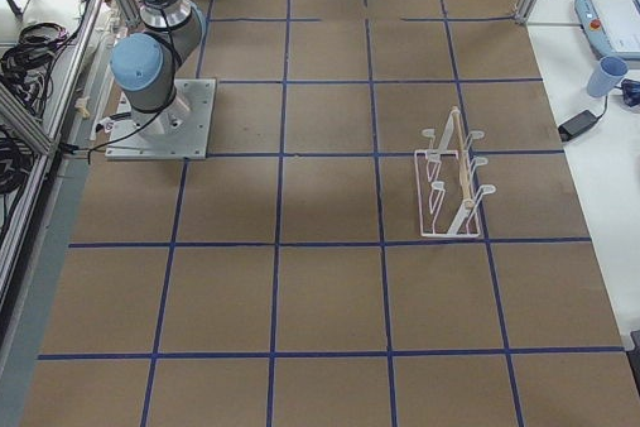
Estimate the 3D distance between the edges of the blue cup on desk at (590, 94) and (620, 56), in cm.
12.5
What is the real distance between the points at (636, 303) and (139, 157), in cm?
123.2
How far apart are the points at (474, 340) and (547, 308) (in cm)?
17.5
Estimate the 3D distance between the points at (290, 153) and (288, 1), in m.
0.559
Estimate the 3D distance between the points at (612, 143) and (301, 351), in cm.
100.9
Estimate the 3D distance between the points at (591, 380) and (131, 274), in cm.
97.4
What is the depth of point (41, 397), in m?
0.907
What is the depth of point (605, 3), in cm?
152.3
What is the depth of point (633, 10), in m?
1.506
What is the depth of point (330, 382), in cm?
91.6
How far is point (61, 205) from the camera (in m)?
2.004
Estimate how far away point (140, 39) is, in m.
1.043
